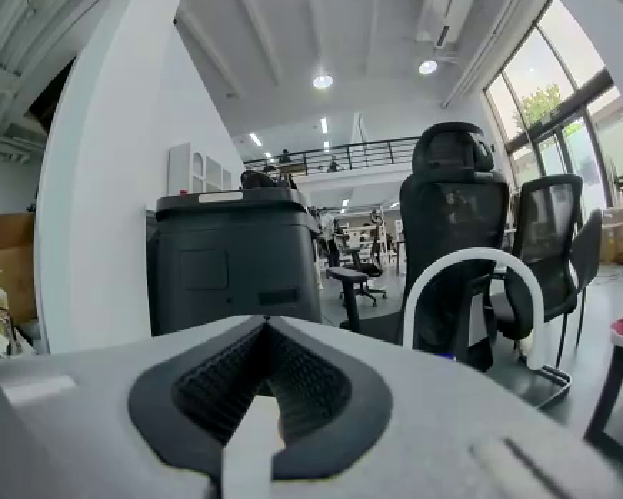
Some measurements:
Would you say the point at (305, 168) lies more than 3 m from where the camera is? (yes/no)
yes
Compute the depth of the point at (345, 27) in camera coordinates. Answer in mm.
about 3240 mm
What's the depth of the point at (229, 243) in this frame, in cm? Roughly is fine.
about 60 cm
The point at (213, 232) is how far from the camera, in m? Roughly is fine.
about 0.59 m
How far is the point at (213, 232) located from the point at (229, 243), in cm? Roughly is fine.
about 6 cm
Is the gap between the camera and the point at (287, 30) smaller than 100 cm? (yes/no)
no
